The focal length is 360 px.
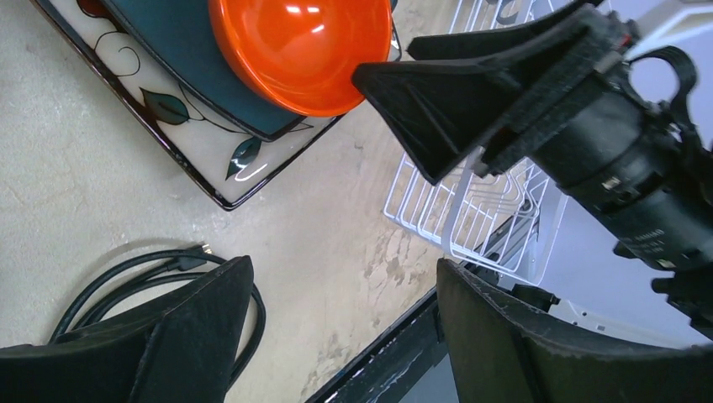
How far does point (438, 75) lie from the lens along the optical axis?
18.2cm

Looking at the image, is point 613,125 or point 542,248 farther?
point 542,248

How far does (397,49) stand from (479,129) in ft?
0.562

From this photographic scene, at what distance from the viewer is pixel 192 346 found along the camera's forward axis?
0.093 m

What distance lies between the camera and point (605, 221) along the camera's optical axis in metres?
0.203

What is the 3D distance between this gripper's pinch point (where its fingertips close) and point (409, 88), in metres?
0.102

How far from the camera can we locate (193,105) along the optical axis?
0.221 meters

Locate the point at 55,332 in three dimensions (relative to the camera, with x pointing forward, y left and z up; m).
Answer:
(0.221, 0.188, -0.080)

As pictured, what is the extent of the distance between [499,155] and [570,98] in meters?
0.044

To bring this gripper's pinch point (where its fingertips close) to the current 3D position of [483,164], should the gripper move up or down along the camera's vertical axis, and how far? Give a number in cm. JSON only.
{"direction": "up", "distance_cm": 4.6}

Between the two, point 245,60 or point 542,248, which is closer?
point 245,60

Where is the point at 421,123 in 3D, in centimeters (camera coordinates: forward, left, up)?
(19.9, -3.3, 4.3)

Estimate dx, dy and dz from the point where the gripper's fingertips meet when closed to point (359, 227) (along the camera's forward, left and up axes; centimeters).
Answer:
(25.9, -0.5, -0.3)

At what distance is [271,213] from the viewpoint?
32.2 centimetres

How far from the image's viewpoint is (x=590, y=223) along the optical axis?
729mm

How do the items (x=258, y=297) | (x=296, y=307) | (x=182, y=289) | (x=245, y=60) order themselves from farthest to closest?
1. (x=296, y=307)
2. (x=258, y=297)
3. (x=245, y=60)
4. (x=182, y=289)

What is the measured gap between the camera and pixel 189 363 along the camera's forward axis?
9.2 cm

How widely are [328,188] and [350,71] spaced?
150 millimetres

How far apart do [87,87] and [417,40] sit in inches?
8.45

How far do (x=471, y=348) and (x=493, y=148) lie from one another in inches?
5.04

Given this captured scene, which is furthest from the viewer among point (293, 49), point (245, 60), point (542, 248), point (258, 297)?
point (542, 248)

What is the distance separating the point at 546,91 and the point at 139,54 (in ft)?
0.677

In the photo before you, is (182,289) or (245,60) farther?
(245,60)

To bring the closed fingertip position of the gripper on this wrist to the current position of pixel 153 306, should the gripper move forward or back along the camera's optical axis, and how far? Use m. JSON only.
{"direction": "back", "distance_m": 0.055}

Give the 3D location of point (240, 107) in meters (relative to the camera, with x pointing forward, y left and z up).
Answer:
(0.222, 0.074, 0.058)

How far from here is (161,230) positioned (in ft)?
0.853

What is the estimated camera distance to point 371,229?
422 mm
